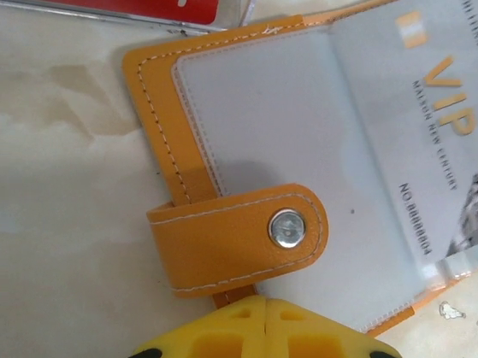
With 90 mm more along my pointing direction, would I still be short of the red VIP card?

No.

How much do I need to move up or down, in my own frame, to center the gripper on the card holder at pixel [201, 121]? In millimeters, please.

48 mm up.

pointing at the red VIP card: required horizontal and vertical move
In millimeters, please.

33 mm to the left and 79 mm up.

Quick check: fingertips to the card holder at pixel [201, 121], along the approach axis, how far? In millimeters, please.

24 mm.

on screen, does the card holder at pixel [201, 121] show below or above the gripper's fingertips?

Above.

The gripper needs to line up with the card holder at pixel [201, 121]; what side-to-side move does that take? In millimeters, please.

18 mm to the left.

